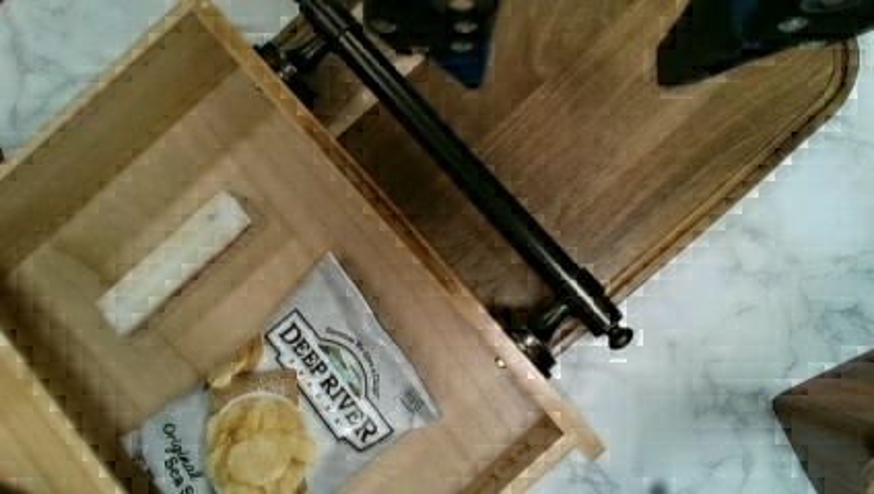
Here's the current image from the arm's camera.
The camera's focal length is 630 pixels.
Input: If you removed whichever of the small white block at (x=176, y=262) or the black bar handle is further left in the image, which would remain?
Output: The black bar handle
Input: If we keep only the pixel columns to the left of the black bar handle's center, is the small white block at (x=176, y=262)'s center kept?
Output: Yes
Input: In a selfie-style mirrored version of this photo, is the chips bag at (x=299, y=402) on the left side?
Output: No
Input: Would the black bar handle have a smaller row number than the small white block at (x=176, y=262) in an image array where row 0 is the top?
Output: Yes
